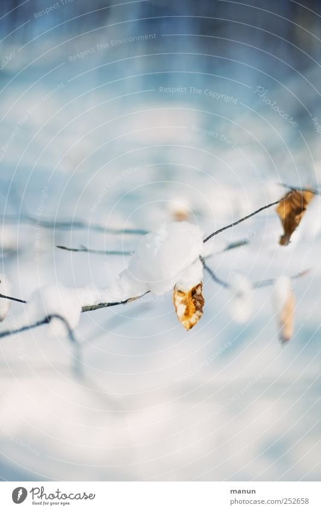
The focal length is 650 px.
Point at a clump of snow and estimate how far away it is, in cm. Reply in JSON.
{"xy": [165, 256], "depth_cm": 55.2}
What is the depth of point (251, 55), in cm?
55.9
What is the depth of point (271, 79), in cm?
55.8
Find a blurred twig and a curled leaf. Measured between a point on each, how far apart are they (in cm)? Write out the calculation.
Blurred twig: pixel (95, 251), depth ~ 55.7 cm
Curled leaf: pixel (292, 212), depth ~ 55.9 cm
Offset across the image ~ 17.1 cm
Depth offset = 55.9 - 55.7 = 0.2 cm
Distance = sqrt(offset across the image**2 + depth offset**2) = sqrt(17.1**2 + 0.2**2) = 17.1 cm
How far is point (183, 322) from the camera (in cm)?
55.8
